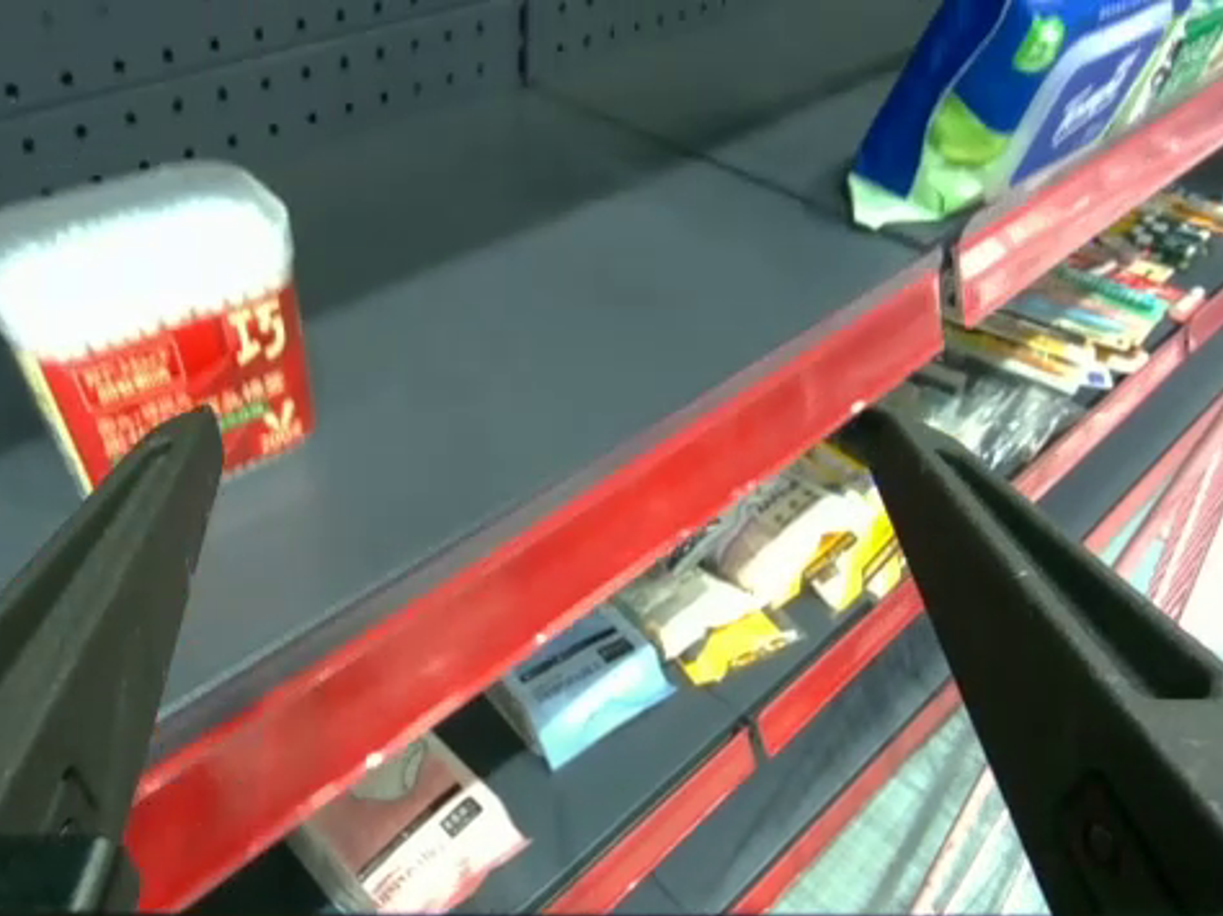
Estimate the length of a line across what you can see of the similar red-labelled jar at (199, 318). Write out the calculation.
Real size: about 8.1 cm
Edge pixels: (22, 364), (295, 294)
Size in pixels = sqrt((295 - 22)^2 + (364 - 294)^2) = 282 px
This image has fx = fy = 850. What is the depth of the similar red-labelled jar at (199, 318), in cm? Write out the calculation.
Distance = focal length * real size / size in pixels = 850 * 8.1 / 282 = 24.4 cm
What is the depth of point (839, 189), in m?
0.446
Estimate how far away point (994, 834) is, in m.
1.143
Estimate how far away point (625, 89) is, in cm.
57.2
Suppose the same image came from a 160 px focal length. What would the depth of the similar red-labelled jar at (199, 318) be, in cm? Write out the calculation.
Distance = focal length * real size / size in pixels = 160 * 8.1 / 282 = 4.6 cm
